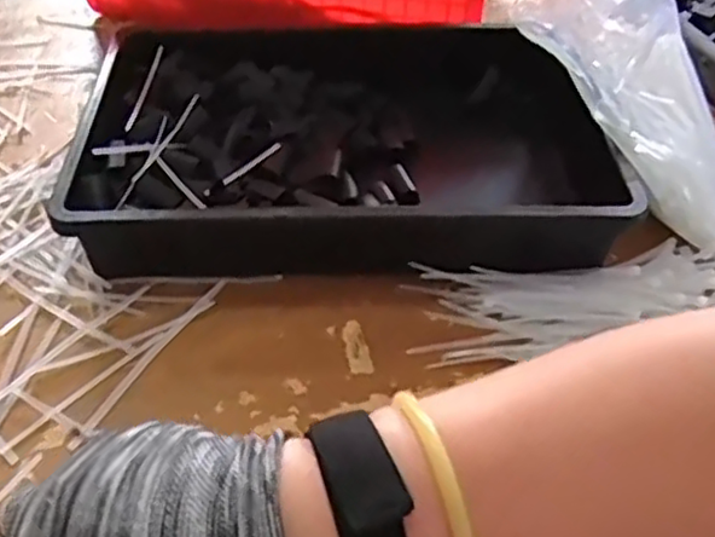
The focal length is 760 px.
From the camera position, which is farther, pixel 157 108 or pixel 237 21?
pixel 237 21

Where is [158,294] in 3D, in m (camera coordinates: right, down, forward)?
(-0.129, 0.017, 0.492)

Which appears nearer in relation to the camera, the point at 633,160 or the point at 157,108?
the point at 633,160

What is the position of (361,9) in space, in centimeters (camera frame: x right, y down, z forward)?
(0.4, -23.7, 69.8)

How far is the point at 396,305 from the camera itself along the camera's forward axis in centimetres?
49.3

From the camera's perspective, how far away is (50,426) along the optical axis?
1.385 ft

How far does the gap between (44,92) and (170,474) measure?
503 mm

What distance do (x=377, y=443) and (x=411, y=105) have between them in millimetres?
411

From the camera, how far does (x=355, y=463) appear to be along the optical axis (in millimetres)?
252

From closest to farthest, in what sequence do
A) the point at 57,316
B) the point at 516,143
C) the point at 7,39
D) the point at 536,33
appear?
the point at 57,316 → the point at 536,33 → the point at 516,143 → the point at 7,39

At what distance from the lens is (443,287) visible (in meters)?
0.50

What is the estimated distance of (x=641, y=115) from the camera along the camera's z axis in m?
0.53

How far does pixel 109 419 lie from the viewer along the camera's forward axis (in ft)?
1.38

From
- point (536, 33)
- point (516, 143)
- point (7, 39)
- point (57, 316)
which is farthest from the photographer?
point (7, 39)

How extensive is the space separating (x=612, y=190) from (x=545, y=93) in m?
0.15

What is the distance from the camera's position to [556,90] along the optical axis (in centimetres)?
60.8

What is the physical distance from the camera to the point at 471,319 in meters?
0.48

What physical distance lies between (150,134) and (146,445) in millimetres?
320

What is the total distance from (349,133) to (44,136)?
25.0cm

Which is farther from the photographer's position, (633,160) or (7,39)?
(7,39)

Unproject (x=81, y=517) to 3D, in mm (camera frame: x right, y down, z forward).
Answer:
(-91, 82, 249)

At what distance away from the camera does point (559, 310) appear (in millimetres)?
479

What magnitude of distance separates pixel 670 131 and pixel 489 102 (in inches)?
6.11
